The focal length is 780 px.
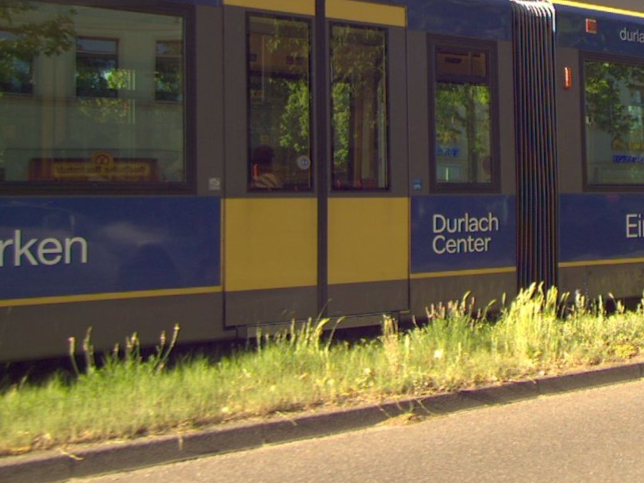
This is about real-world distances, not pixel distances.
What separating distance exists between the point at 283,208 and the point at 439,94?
1664 mm

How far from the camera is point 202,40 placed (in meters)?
7.73

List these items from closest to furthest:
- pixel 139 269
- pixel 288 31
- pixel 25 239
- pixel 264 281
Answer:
pixel 25 239 → pixel 139 269 → pixel 264 281 → pixel 288 31

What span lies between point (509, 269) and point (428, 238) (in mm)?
899

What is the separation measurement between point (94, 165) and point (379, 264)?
2.28 meters

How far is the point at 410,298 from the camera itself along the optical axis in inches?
249

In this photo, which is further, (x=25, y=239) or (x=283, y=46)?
(x=283, y=46)

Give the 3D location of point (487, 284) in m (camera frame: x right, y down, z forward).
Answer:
(1.43, 0.35, 6.69)

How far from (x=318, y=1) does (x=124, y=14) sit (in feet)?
4.81

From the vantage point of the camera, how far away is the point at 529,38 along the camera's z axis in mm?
6736

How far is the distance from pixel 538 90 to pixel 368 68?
72.4 inches

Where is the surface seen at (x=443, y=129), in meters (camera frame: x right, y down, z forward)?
(1.00, -0.89, 6.32)

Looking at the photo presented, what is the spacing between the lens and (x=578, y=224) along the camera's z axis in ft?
23.3

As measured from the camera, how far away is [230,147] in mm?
5594

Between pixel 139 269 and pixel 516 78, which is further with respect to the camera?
pixel 516 78

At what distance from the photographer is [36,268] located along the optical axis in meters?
5.02

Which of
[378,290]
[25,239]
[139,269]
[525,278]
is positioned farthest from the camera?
[525,278]

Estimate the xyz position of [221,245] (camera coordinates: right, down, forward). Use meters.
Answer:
(-0.70, 0.02, 5.57)

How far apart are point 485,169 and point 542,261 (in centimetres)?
97

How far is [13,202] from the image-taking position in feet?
16.2

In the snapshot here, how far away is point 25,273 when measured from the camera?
5.00 meters

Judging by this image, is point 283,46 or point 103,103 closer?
point 103,103

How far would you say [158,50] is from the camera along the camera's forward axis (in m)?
5.32
